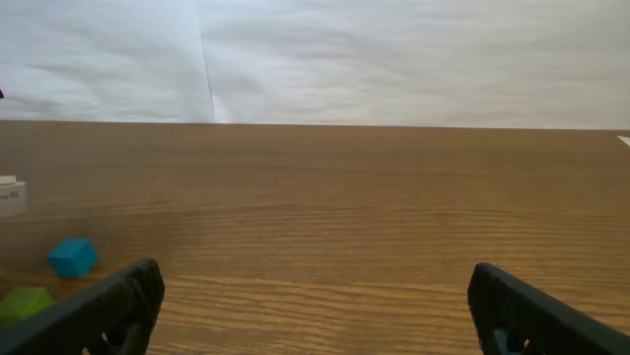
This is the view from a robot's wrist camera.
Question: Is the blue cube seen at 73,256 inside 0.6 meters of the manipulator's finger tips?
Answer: Yep.

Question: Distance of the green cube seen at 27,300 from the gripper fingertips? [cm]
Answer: 29.6

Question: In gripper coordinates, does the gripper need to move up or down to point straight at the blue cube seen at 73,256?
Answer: down

